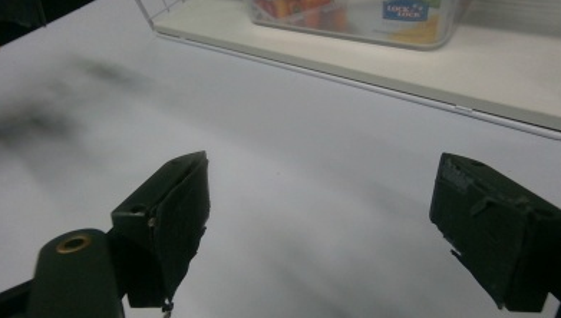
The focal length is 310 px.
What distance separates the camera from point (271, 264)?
6.27 inches

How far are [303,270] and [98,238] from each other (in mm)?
110

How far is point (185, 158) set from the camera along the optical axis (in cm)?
8.8

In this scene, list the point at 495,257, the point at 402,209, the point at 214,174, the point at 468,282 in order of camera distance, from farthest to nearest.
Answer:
the point at 214,174 > the point at 402,209 > the point at 468,282 > the point at 495,257

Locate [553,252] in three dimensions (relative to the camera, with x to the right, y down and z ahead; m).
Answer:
(0.056, 0.019, 0.063)

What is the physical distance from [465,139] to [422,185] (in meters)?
0.044

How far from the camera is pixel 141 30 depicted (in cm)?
38.5

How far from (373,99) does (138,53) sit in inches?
10.47

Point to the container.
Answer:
(359,7)

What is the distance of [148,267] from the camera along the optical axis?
0.067 meters

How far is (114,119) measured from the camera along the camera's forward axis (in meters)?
0.273

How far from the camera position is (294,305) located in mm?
144

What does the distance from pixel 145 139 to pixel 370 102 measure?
17.4cm

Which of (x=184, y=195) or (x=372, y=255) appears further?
(x=372, y=255)

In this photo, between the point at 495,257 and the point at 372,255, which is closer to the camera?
the point at 495,257

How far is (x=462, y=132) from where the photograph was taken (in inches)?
7.34

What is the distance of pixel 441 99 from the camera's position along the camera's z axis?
19.9cm

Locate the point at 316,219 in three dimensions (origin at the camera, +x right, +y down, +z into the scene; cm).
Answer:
(2.0, 3.3, 17.0)
